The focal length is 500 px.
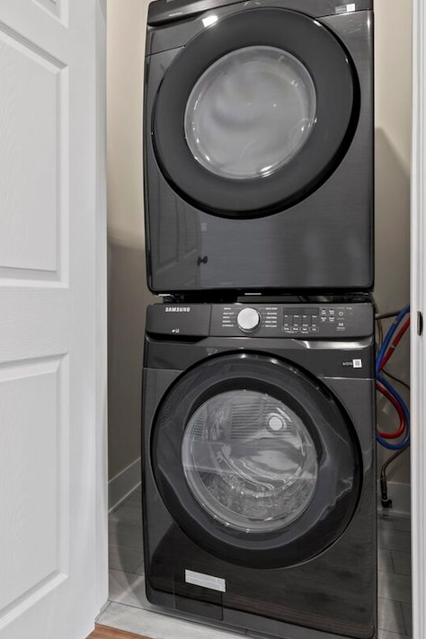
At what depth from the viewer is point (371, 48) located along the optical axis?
1145 millimetres

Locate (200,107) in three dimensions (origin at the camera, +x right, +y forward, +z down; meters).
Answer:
(-0.03, 1.31, -0.57)

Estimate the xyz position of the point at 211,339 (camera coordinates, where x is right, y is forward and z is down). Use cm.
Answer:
(0, 127, 5)

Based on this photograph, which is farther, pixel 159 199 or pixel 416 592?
pixel 159 199

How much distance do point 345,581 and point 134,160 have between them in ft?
5.93

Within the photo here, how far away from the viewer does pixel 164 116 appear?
1319 millimetres

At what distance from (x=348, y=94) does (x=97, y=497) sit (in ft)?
3.99

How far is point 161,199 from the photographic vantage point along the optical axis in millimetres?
1340

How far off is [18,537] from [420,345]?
96cm

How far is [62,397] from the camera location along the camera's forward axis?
4.00 feet

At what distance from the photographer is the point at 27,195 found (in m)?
1.07

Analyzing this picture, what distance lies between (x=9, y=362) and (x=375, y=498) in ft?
2.85

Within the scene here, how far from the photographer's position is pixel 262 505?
1.28 meters

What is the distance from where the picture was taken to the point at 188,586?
135 centimetres

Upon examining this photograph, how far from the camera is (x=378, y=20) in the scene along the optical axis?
190cm

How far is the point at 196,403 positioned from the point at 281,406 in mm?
222

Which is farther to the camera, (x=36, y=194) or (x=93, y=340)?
(x=93, y=340)

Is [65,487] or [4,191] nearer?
[4,191]

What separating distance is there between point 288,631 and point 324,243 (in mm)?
955

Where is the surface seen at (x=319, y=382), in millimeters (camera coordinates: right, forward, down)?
(249, 1183, 146)

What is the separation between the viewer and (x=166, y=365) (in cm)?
133
